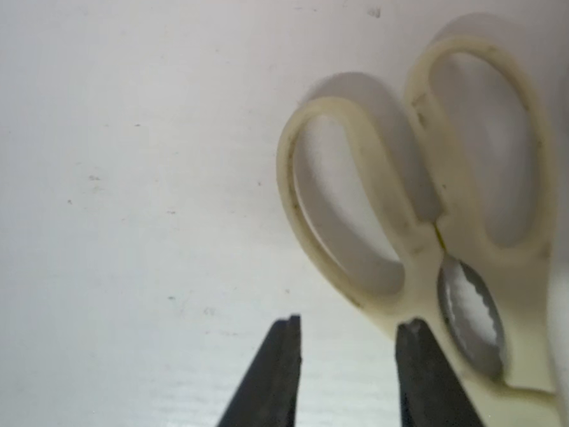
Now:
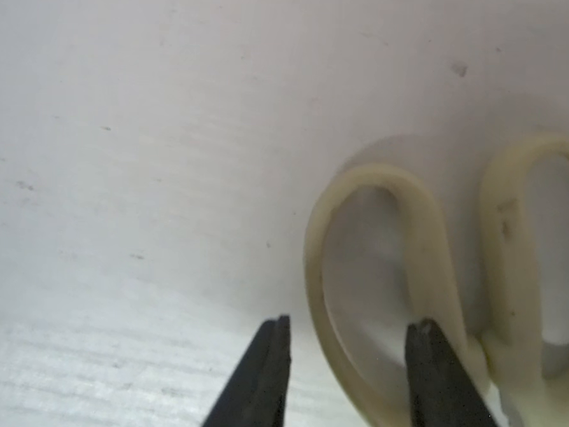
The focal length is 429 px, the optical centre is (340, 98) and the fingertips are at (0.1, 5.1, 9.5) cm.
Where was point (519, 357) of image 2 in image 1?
[459, 222]
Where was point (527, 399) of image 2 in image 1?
[477, 259]
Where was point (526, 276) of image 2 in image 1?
[449, 152]
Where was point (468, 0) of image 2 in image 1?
out of view
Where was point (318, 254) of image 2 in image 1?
[287, 174]
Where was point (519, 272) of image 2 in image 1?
[441, 151]
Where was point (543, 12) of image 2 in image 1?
out of view
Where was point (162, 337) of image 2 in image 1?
[198, 271]
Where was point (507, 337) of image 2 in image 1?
[445, 208]
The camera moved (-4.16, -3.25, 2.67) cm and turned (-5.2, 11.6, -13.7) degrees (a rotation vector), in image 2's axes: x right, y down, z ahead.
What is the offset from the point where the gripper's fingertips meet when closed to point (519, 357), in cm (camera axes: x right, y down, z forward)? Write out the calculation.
In image 1: (459, 222)
Lens distortion: small
With the camera's turn undone = (459, 222) rotated by (5.2, -11.6, 13.7) degrees = (342, 191)
Parallax in x = 342 - 519 = -177 px
Pixels from centre = 342 - 340 = 2 px
Depth = (focal length · move right - pixels from centre · move ahead) / parallax = (429 · (-4.16) - 2 · 2.67) / (-177) = (-1784.64 - 5.34) / (-177) = -1789.98 / (-177) = 10.1 cm
Right of the camera ≈ 4.2 cm
Down from the camera ≈ 5.7 cm
Offset = (right, down, depth) - fingertips = (4.2, 5.7, 10.1) - (0.1, 5.1, 9.5) = (4.1, 0.6, 0.6) cm
Would the fingertips close on that exact spot? maybe
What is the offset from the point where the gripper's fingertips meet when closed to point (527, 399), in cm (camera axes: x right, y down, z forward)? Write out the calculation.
In image 1: (477, 259)
Lens distortion: small
With the camera's turn undone = (477, 259) rotated by (5.2, -11.6, 13.7) degrees = (350, 227)
Parallax in x = 350 - 527 = -177 px
Pixels from centre = 350 - 340 = 10 px
Depth = (focal length · move right - pixels from centre · move ahead) / parallax = (429 · (-4.16) - 10 · 2.67) / (-177) = (-1784.64 - 26.7) / (-177) = -1811.34 / (-177) = 10.2 cm
Right of the camera ≈ 4.5 cm
Down from the camera ≈ 6.7 cm
Offset = (right, down, depth) - fingertips = (4.5, 6.7, 10.2) - (0.1, 5.1, 9.5) = (4.4, 1.6, 0.7) cm
Would the fingertips close on that exact spot? maybe
